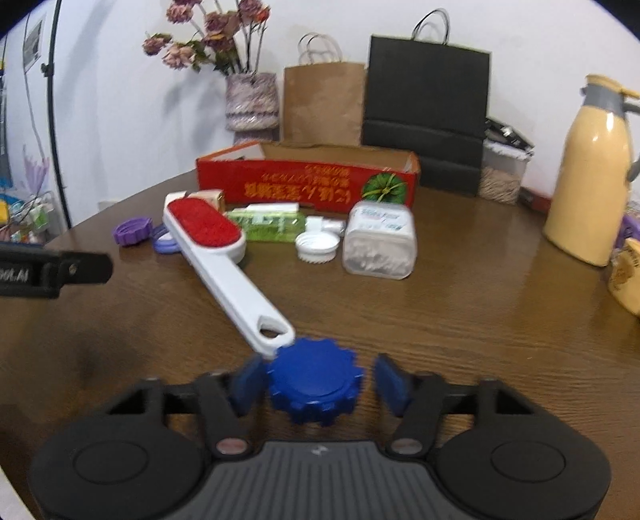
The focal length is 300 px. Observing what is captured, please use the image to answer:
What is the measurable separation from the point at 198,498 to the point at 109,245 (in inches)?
15.49

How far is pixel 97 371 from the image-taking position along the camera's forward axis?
158mm

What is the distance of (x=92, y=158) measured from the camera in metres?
0.94

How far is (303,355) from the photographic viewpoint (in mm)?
163

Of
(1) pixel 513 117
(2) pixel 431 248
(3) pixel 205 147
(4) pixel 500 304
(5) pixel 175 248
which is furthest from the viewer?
(3) pixel 205 147

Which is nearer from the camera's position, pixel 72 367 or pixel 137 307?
pixel 72 367

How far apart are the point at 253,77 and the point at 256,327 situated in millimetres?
627

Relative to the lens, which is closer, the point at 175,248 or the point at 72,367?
the point at 72,367

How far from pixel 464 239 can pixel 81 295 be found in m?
0.46

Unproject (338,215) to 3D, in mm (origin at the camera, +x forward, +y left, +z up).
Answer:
(395, -22, 100)

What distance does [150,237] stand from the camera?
0.32 meters

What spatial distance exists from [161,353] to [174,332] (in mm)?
23

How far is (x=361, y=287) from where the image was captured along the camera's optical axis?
0.25 metres

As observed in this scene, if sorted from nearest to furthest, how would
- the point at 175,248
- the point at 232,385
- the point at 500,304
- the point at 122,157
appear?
the point at 232,385 < the point at 500,304 < the point at 175,248 < the point at 122,157

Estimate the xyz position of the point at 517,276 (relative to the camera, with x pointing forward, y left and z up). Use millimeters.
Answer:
(283, -221, 14)

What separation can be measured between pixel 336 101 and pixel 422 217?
37.2 cm

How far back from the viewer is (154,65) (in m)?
0.66

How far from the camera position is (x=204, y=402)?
7.5 centimetres

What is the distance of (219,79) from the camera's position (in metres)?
0.66

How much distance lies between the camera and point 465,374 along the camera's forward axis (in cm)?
17.4

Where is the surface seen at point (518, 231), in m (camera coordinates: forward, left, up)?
(0.409, -0.326, 0.096)

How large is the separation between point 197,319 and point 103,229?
1.035ft
